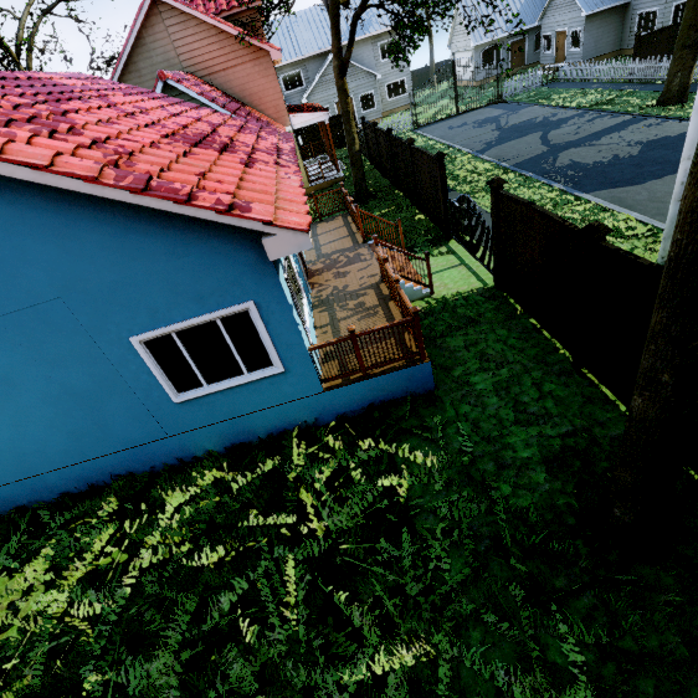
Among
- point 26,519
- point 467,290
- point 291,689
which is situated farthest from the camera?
point 467,290

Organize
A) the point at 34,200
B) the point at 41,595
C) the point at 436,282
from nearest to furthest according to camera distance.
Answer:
1. the point at 34,200
2. the point at 41,595
3. the point at 436,282

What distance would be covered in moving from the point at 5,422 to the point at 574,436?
929 centimetres

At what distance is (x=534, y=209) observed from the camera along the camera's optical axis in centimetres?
733

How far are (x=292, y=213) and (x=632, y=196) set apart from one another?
40.3 feet

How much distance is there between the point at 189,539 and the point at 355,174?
16.0 m

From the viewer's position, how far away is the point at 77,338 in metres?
5.98

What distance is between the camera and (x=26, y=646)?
542cm

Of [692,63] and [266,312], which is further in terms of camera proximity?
[692,63]

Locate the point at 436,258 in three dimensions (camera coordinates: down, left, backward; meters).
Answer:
(-2.71, -2.65, -12.14)

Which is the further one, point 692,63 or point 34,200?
point 692,63

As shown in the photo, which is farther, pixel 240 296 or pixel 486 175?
pixel 486 175

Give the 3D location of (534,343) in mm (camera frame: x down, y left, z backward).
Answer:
(-103, -3753, -8076)

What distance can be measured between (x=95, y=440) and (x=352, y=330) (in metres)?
5.07

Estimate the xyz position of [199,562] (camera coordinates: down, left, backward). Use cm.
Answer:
(320, 224, -584)

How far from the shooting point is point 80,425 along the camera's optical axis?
270 inches

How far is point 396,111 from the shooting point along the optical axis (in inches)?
1518

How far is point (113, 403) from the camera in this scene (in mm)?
6708

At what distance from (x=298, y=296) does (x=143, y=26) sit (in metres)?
18.1

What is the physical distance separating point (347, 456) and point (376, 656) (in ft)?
9.41

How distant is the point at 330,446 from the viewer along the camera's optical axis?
750 cm

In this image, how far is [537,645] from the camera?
4.14 m

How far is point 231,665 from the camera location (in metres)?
4.65
